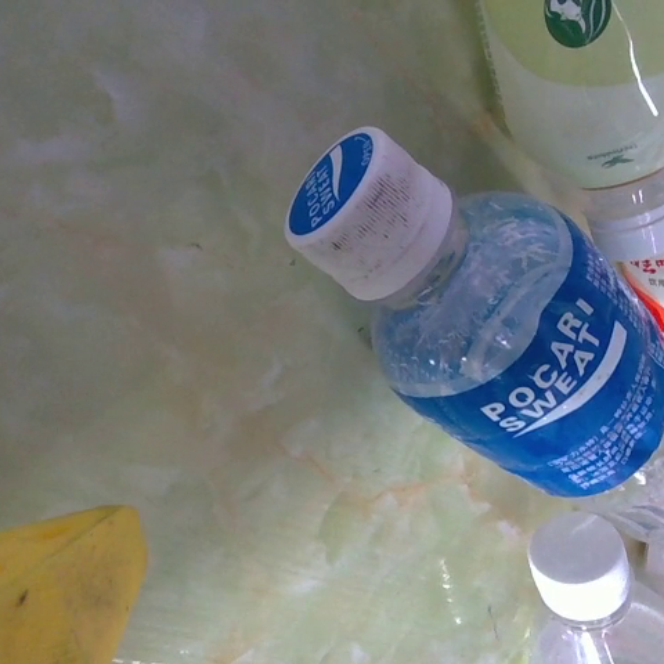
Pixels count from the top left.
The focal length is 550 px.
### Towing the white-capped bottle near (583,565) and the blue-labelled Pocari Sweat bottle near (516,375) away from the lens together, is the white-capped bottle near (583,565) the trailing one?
No

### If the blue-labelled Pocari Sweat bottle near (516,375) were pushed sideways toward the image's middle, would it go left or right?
Left

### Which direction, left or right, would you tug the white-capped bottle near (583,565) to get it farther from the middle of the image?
Right

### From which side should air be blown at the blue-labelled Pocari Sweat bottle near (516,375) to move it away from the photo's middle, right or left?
Left

